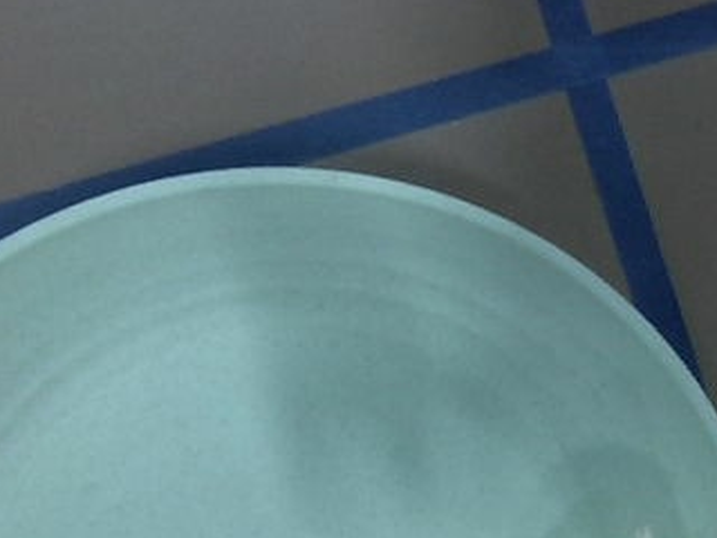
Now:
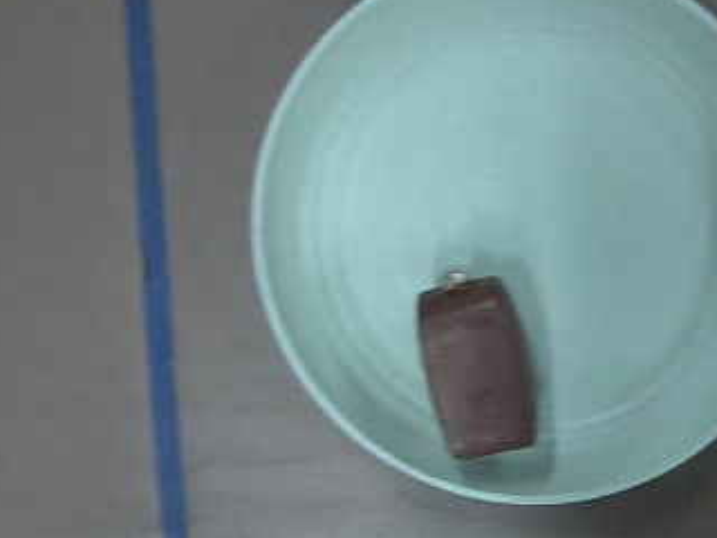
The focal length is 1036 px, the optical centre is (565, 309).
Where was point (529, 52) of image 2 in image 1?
[213, 342]
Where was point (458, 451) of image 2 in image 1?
out of view
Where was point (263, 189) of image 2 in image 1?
out of view
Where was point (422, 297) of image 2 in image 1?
out of view
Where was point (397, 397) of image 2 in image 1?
out of view
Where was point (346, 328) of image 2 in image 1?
out of view
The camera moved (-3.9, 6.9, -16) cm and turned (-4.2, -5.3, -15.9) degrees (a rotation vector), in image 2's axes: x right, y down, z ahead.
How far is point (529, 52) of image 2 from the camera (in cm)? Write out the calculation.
Same point in image 1: (213, 342)
Lens distortion: small
Without the rotation = (213, 342) rotated by (4.2, 5.3, 15.9) degrees = (329, 185)
Parallax in x = 329 - 529 = -200 px
Pixels from centre = 329 - 565 = -236 px
Depth = (focal length * move right - pixels from centre * move ahead) / parallax = (1036 * (-3.9) - (-236) * (-16)) / (-200) = (-4040.4 - 3776) / (-200) = -7816.4 / (-200) = 39.1 cm
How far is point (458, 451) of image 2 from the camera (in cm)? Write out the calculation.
Same point in image 1: out of view, so can't triangulate
Depth by eye ≈ 36.5 cm
